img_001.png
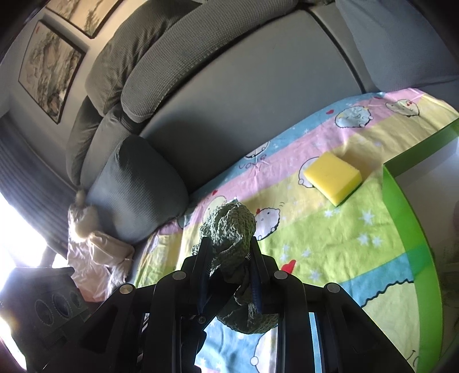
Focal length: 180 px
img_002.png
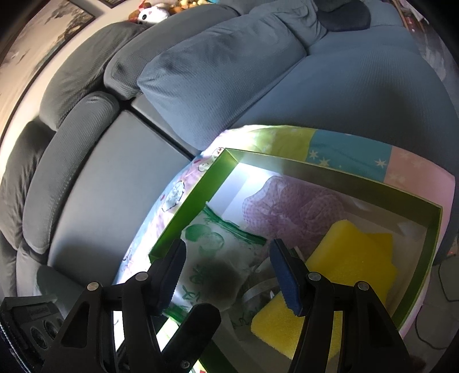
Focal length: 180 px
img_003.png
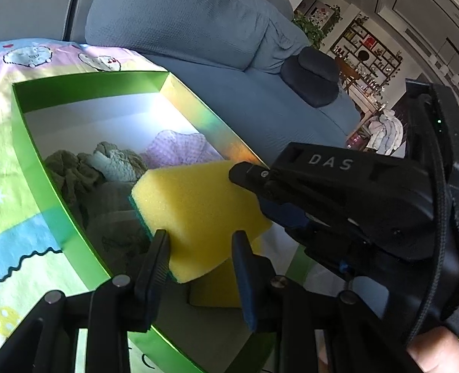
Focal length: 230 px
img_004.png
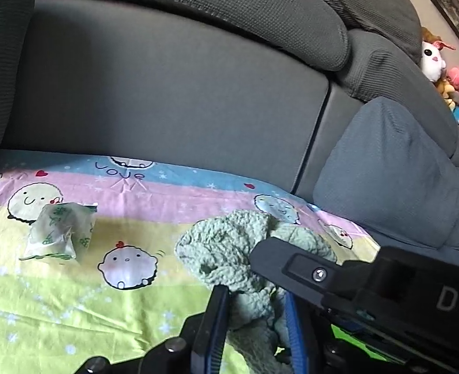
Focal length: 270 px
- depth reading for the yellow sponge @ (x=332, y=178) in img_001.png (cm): 23.9
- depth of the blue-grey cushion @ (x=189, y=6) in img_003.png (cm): 41.8
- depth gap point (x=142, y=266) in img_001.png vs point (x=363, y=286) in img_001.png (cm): 38.9
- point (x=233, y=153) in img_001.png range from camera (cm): 59.8
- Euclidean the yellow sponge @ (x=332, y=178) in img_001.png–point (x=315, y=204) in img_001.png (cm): 5.5
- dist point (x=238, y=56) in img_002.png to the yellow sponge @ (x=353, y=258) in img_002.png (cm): 57.7
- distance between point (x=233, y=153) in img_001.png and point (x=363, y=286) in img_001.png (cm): 54.0
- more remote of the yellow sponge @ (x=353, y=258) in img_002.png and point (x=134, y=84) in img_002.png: point (x=134, y=84) in img_002.png
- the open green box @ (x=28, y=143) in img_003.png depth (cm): 10.7
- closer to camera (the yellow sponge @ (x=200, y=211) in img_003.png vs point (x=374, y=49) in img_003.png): yellow sponge @ (x=200, y=211) in img_003.png
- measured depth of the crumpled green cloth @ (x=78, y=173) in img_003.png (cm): 15.1
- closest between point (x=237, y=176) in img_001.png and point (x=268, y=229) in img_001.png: point (x=268, y=229) in img_001.png
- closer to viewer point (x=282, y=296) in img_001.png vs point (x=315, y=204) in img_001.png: point (x=282, y=296) in img_001.png
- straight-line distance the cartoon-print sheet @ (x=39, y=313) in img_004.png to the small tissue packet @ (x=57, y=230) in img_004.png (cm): 8.7
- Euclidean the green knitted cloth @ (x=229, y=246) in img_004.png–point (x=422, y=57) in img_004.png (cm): 108.1
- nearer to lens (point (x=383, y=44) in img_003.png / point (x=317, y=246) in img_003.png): point (x=317, y=246) in img_003.png
